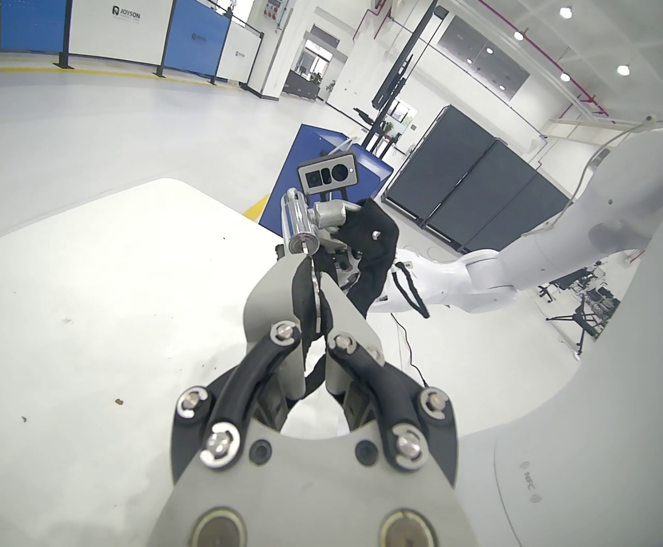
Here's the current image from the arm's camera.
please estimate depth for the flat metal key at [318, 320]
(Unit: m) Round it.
0.12 meters
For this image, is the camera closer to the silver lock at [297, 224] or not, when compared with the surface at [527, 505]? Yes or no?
yes
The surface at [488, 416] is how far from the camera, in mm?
1806 millimeters
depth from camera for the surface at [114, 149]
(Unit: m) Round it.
1.69 meters
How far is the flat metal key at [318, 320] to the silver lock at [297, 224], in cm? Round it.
8 centimeters
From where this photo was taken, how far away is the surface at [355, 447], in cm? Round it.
6 centimeters
